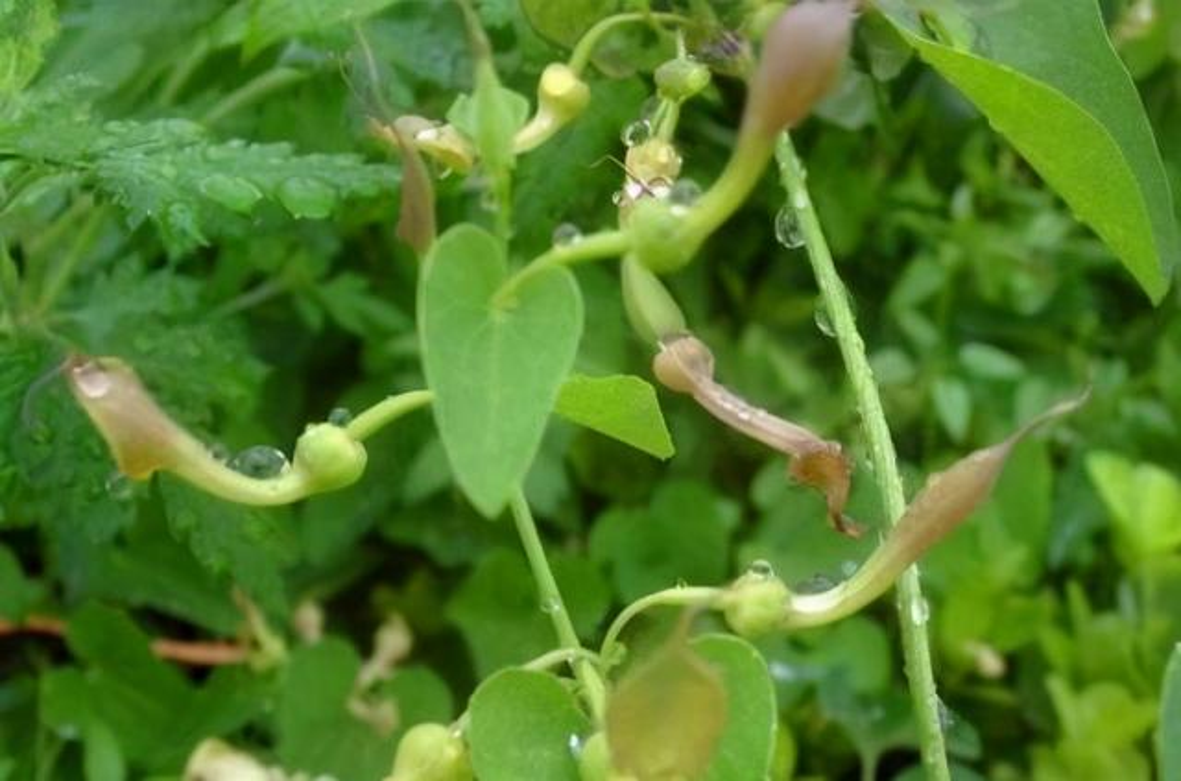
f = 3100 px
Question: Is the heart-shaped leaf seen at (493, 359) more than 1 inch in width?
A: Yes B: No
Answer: B

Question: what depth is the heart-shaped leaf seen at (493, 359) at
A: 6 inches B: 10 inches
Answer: B

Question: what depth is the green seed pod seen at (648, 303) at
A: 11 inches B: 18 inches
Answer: A

